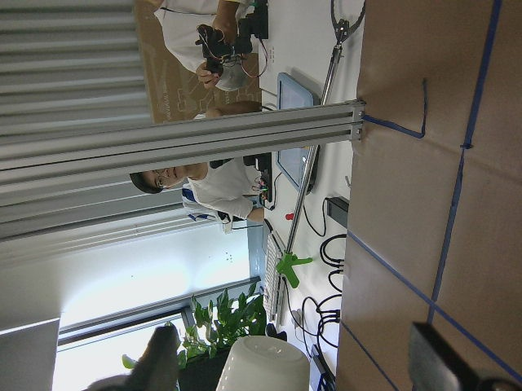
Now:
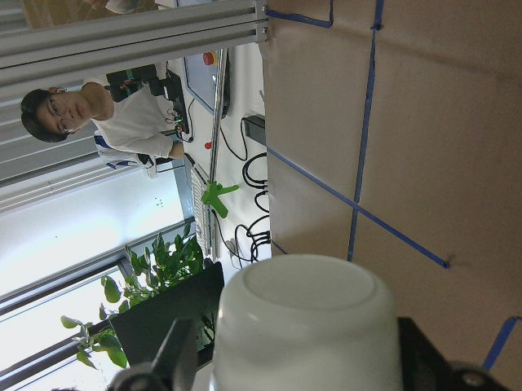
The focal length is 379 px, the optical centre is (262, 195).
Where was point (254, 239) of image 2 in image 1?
[322, 315]
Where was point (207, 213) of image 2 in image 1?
[278, 279]
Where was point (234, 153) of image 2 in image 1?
[313, 228]
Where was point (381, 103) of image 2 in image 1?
[466, 212]
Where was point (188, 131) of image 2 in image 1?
[271, 200]
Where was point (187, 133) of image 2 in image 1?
[269, 201]
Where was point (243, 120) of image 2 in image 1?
[326, 199]
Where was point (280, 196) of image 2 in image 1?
[356, 280]
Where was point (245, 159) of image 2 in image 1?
[322, 235]
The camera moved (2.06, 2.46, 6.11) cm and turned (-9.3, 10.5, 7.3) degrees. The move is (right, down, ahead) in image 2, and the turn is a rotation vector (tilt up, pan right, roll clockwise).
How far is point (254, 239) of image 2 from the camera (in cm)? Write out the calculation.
Match in image 1: (322, 315)
Lens distortion: small
With the camera's turn undone = (322, 315) rotated by (9.3, -10.5, -7.3) degrees = (261, 245)
Parallax in x = 261 - 254 = 7 px, too small to triangulate
Estimated depth ≈ 112.7 cm
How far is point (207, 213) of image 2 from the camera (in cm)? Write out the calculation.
Match in image 1: (278, 279)
Lens distortion: small
With the camera's turn undone = (278, 279) rotated by (9.3, -10.5, -7.3) degrees = (215, 218)
Parallax in x = 215 - 207 = 8 px, too small to triangulate
Estimated depth ≈ 136.2 cm
